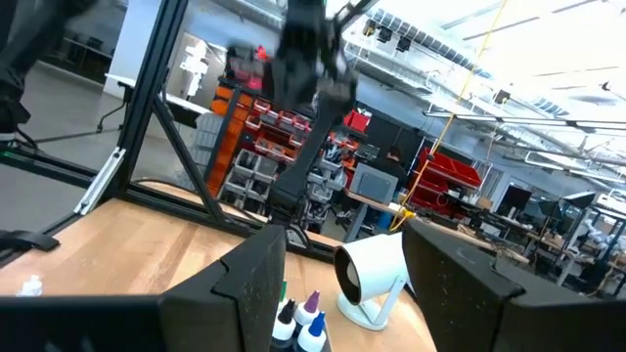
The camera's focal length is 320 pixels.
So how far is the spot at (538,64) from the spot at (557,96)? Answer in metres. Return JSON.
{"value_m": 0.826}
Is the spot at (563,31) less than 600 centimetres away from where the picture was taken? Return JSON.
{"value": true}
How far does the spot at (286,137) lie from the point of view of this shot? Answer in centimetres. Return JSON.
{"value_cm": 234.4}
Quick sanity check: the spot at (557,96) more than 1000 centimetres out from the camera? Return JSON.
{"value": false}
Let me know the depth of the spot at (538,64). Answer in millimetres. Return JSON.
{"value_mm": 4256}
